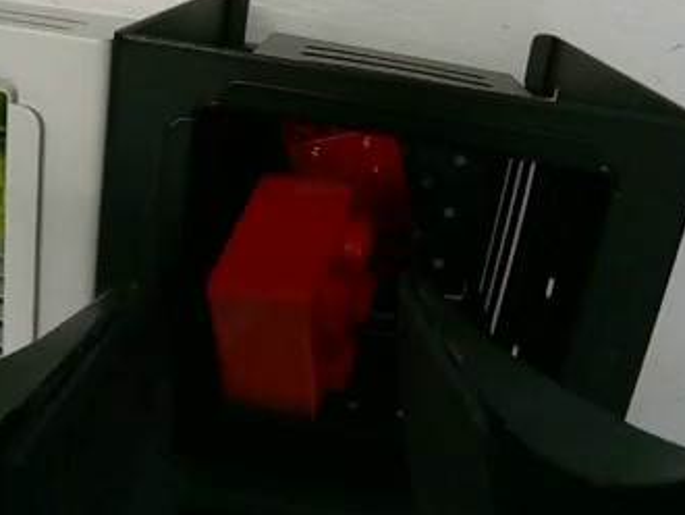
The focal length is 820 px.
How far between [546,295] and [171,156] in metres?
0.091

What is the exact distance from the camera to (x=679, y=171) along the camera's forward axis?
14.4cm

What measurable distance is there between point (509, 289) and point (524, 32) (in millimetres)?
87

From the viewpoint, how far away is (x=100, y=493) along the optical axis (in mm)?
106

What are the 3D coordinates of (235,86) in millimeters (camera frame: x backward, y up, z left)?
(-140, 30, 19)

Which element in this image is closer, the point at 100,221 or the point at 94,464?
the point at 94,464

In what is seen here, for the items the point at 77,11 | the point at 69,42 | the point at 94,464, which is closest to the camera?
the point at 94,464

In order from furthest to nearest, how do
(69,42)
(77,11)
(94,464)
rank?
(77,11), (69,42), (94,464)

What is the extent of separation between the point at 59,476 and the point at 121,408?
0.028 meters

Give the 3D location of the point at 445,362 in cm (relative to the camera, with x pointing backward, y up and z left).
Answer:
(-10.2, -1.3, -1.3)

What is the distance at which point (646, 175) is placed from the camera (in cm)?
14.5

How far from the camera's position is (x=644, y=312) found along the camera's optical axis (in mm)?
155

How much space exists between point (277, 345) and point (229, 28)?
13.0 centimetres

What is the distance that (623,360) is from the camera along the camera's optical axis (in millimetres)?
159

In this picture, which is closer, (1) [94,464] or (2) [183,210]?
(1) [94,464]

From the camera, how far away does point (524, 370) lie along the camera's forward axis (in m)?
0.101

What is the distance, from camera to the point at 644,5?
25.8 centimetres

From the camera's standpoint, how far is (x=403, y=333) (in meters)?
0.133

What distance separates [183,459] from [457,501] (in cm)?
9.5

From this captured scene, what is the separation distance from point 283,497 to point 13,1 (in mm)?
187

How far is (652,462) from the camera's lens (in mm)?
70

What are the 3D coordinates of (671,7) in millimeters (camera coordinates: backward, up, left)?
(-258, 80, -105)

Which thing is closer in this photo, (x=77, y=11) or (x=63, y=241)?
(x=63, y=241)
